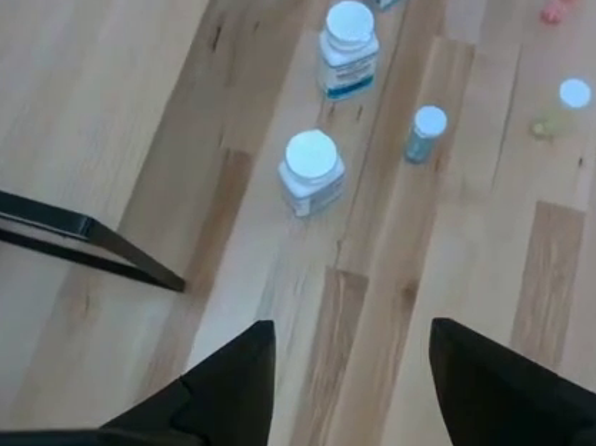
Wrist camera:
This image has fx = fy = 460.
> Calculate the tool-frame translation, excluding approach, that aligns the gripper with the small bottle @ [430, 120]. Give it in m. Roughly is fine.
In the gripper frame, pointing the fingers straight at the small bottle @ [430, 120] calls for a shift of 0.09 m right and 0.03 m up.
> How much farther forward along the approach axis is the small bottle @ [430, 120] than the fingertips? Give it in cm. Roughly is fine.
The small bottle @ [430, 120] is 30 cm ahead.
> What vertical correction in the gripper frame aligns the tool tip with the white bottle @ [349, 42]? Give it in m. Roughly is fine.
The gripper's vertical error to the white bottle @ [349, 42], expressed in its own frame, is 0.10 m up.
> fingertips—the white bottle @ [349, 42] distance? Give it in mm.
334 mm.
